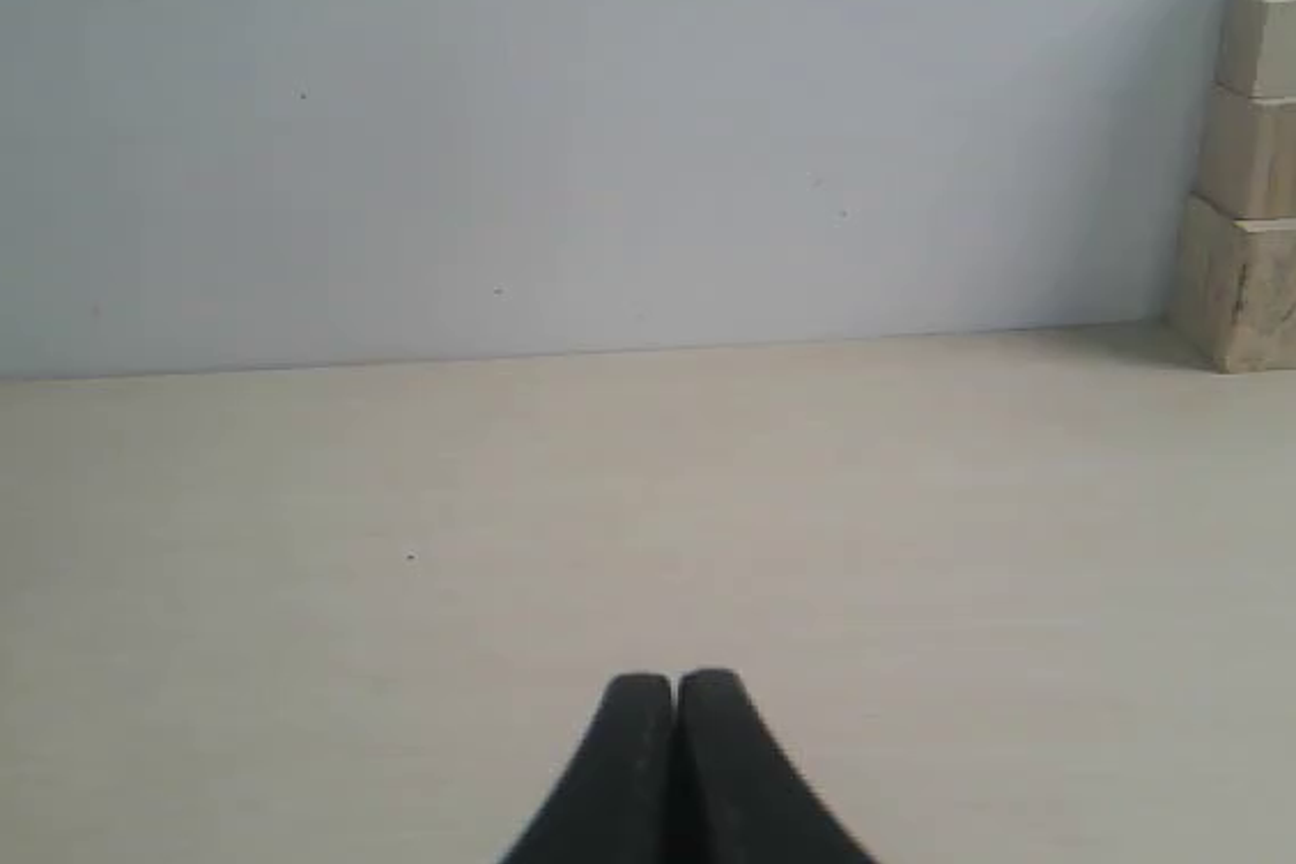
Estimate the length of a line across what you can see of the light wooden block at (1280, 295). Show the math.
Physical span ≈ 8.2 cm
Edge pixels: (1272, 367), (1290, 221)
Span in pixels = sqrt((1290 - 1272)^2 + (367 - 221)^2) = 147 px
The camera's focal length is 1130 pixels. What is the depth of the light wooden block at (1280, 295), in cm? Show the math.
Distance from the camera = focal length * physical span / span in pixels = 1130 * 8.2 / 147 = 63.0 cm
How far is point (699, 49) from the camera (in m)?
0.61
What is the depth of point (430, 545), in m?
0.52
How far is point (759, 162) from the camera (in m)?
0.64
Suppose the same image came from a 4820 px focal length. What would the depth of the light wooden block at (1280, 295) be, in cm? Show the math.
Distance from the camera = focal length * physical span / span in pixels = 4820 * 8.2 / 147 = 268.9 cm
